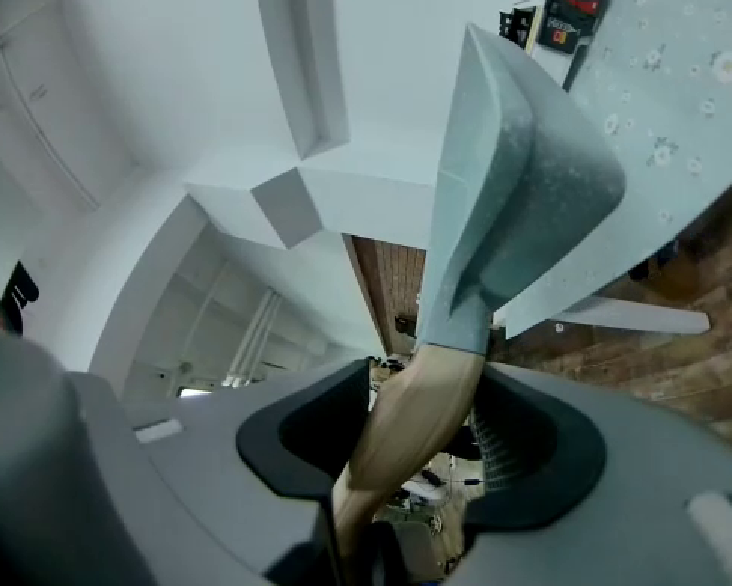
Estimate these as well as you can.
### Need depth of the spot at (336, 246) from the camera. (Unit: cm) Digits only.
144.0

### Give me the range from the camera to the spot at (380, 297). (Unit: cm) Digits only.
237.0

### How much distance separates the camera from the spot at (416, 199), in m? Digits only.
0.752

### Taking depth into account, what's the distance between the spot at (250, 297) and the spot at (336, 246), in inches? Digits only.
90.3

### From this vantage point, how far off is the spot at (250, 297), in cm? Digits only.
319.1

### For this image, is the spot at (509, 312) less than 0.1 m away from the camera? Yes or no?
No

